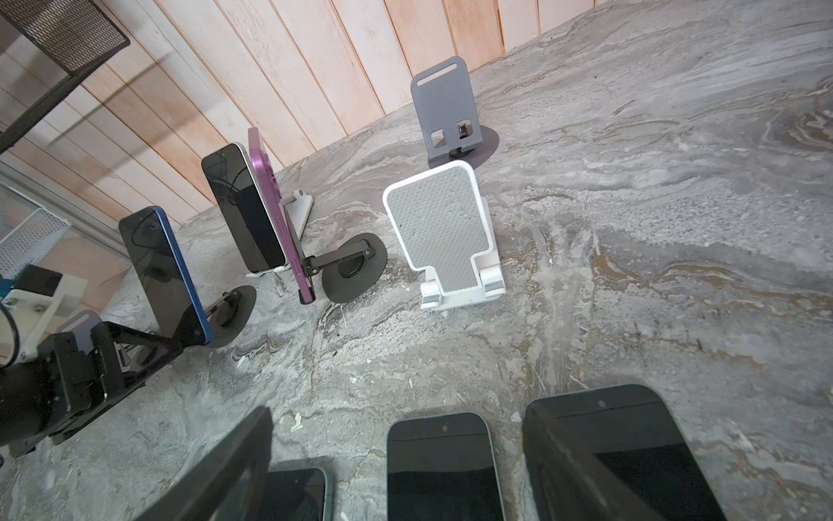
Q: The flat phone at [631, 455] sits on which side of the fingers, left or right?
A: right
Q: Identify whether the end effector should move up or down in the wrist image to point at the flat phone at [631, 455].
A: down
Q: Along the approach direction, how far must the gripper still advance to reach the flat phone at [631, 455] (cm)? Digits only.
A: 2.5
